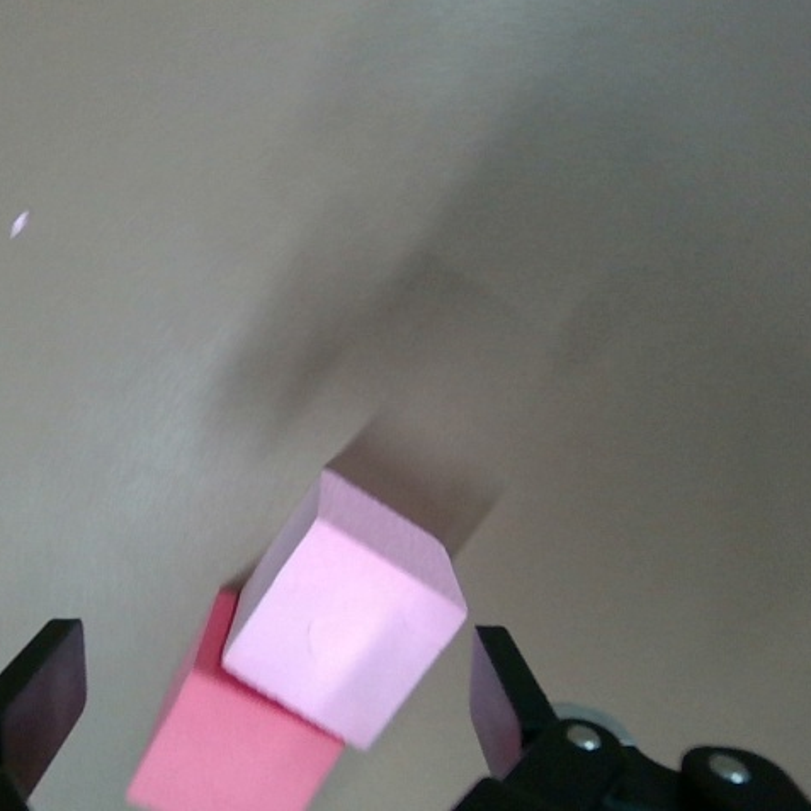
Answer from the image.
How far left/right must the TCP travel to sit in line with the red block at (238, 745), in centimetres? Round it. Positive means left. +2
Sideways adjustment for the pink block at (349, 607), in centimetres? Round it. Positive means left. -2
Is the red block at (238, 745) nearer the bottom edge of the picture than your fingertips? yes
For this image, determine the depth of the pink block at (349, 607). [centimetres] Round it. 22
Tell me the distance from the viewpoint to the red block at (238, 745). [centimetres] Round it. 23
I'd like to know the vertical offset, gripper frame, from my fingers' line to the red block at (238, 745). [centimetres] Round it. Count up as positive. -6
